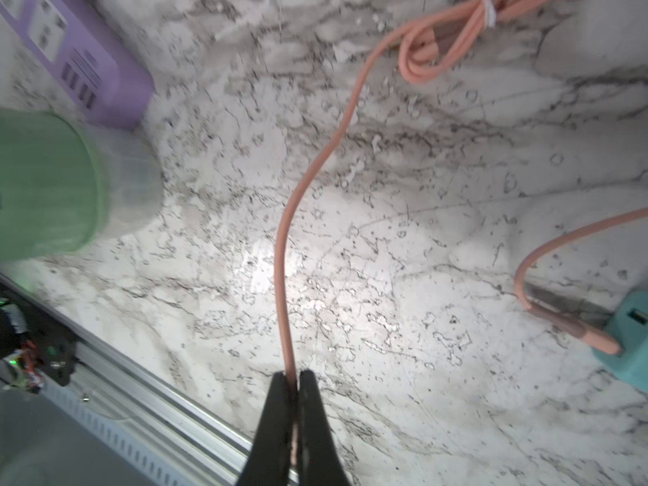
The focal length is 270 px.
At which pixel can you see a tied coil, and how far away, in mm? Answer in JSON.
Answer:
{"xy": [440, 46], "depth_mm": 157}

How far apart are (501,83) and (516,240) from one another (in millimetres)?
82

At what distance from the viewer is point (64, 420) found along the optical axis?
322mm

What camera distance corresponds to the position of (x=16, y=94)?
241 millimetres

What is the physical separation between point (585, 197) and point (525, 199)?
26mm

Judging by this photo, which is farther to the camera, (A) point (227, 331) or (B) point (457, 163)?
(A) point (227, 331)

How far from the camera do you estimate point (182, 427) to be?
0.268m

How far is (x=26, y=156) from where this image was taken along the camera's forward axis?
0.409 feet

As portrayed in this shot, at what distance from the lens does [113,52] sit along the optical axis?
0.180 metres

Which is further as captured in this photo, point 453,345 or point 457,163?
point 453,345

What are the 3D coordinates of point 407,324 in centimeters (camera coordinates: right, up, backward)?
(5.5, -5.1, -19.5)

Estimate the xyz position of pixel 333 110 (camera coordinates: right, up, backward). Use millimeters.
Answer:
(5, 82, -179)

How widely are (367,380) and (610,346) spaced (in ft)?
0.434

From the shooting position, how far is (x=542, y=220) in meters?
0.166

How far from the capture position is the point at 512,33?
15.3 centimetres

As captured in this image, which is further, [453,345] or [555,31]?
[453,345]

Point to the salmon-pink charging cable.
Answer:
[280, 254]

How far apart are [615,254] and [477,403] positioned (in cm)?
11.1

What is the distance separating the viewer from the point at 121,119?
0.200m
